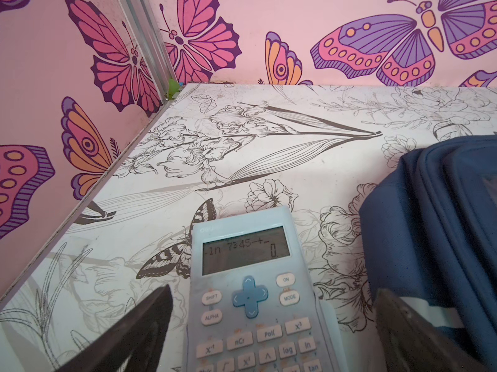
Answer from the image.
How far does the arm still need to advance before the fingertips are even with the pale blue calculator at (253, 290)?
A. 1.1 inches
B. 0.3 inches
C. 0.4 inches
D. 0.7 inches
A. 1.1 inches

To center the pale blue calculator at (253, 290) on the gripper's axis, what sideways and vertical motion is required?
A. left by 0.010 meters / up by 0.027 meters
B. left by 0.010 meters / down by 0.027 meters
B. left by 0.010 meters / down by 0.027 meters

